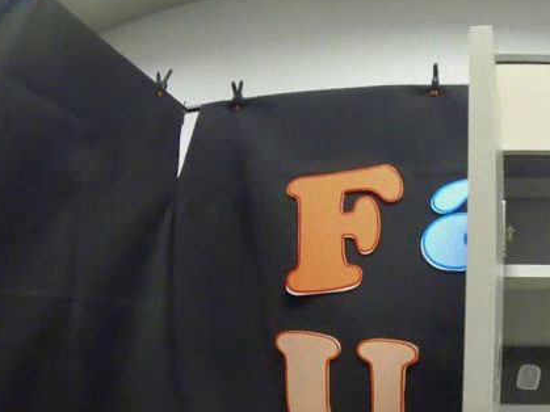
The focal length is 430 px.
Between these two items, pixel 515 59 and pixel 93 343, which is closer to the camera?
pixel 515 59

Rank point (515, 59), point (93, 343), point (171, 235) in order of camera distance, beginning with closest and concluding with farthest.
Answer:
point (515, 59) < point (93, 343) < point (171, 235)

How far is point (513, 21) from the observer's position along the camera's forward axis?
122.1cm

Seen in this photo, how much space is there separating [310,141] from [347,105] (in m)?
0.13

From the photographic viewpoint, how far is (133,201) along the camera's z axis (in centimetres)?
86.1

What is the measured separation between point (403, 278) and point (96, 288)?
1.937 feet

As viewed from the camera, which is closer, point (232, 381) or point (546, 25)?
point (232, 381)

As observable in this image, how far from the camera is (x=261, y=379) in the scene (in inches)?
33.14

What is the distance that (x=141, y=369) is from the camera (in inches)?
29.27

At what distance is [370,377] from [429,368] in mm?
122

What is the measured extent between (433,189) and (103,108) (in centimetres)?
72.2

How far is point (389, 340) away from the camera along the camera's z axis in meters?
0.76

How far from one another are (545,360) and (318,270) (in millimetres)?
489

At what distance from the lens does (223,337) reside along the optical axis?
86.5 cm

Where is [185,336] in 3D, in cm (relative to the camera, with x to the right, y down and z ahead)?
(-20.6, 29.5, 84.5)

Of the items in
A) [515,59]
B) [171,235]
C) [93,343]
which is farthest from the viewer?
[171,235]

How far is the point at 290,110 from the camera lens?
1007mm

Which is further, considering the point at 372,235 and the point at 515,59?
the point at 372,235

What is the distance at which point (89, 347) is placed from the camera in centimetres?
65.9

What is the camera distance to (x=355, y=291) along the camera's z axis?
809 millimetres

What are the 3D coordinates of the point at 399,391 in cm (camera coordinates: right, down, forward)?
(22.1, 41.0, 71.7)

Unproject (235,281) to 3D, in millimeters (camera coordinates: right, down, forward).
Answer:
(-93, 183, 922)

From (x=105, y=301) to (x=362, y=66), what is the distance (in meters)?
0.99
